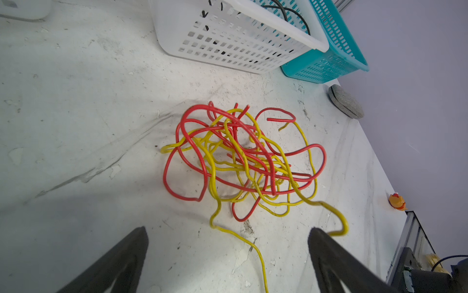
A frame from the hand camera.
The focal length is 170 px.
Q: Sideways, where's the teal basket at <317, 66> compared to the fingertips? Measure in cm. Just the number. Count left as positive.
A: -18.7
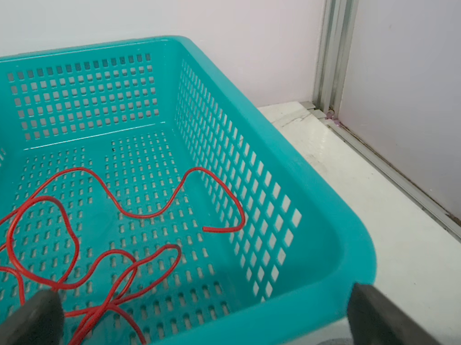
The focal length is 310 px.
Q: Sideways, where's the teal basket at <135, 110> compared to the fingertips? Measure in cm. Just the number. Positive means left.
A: 8.2
